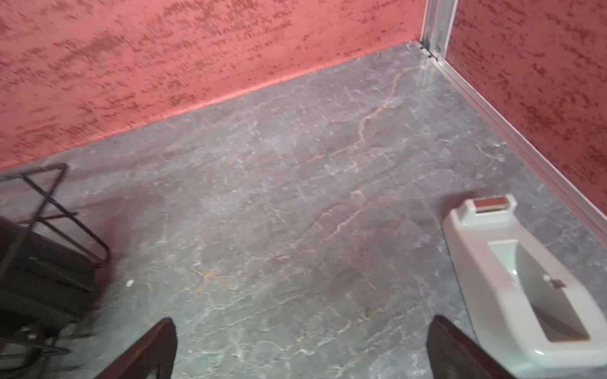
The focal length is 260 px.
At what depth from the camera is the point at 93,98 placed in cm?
43.0

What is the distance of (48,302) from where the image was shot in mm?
223

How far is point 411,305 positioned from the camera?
0.734 feet

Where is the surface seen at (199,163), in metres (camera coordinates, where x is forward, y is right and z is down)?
(0.372, -0.152, -0.036)

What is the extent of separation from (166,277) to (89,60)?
34.6cm

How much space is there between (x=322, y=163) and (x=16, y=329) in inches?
12.89

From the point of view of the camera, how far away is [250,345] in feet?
0.751

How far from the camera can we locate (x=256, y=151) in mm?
364

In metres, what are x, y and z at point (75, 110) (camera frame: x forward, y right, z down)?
(0.440, -0.401, -0.130)

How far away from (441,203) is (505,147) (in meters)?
0.102

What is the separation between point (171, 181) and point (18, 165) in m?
0.364

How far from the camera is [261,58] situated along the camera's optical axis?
1.441ft

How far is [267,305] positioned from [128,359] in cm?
18.3

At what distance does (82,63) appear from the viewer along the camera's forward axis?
388 mm

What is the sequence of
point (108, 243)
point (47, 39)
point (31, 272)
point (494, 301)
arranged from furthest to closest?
point (47, 39), point (108, 243), point (31, 272), point (494, 301)

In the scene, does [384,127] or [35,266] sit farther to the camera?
[384,127]

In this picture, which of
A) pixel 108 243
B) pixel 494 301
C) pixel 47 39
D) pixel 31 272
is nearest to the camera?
pixel 494 301

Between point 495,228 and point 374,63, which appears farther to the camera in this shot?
point 374,63

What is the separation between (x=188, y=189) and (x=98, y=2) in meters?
0.264

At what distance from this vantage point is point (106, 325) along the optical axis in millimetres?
264

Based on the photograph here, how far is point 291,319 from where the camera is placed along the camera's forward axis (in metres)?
0.235

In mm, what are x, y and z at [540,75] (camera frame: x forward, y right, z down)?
(307, 279, -125)

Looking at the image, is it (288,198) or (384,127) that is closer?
(288,198)
